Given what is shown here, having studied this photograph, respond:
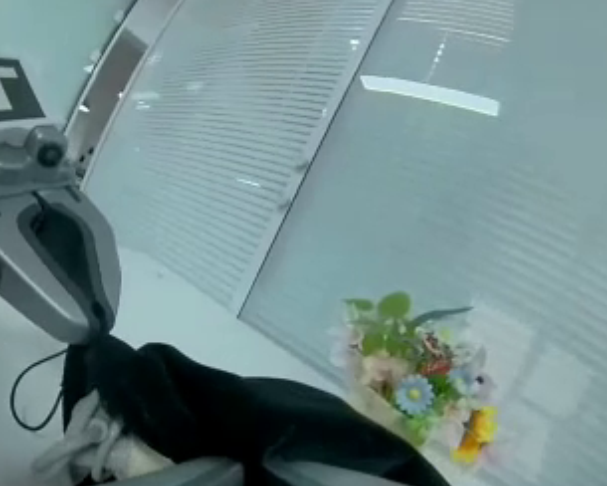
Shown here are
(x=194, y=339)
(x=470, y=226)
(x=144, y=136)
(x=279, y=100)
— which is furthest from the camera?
(x=144, y=136)

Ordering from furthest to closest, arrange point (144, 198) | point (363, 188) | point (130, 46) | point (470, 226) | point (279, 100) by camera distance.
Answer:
point (130, 46), point (144, 198), point (279, 100), point (363, 188), point (470, 226)

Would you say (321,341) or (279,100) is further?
(279,100)

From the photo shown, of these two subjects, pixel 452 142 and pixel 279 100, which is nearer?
pixel 452 142

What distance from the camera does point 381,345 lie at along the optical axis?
32.7 centimetres

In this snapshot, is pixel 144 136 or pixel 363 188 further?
pixel 144 136

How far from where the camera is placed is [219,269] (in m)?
0.712

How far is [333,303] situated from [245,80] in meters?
0.722

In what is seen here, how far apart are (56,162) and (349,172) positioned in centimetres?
56.2

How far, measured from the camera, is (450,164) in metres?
0.571

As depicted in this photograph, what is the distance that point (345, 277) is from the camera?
0.592 m

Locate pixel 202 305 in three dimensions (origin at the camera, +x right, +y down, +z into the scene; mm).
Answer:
(-215, 129, 598)

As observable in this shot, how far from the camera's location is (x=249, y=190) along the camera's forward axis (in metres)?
0.745

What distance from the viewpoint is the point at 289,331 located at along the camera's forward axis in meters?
0.605

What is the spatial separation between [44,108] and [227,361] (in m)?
0.358

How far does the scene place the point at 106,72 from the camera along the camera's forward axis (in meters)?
1.784

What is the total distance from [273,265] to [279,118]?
38.9 cm

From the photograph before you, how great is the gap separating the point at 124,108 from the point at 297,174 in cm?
106.3

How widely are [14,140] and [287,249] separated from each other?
21.66 inches

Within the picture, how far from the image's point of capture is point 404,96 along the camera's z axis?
2.126 ft

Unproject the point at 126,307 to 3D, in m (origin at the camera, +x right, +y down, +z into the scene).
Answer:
(-0.264, 0.089, 0.389)

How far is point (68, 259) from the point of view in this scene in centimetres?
15.6

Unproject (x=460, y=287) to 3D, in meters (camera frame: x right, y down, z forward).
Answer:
(0.279, 0.070, 0.505)
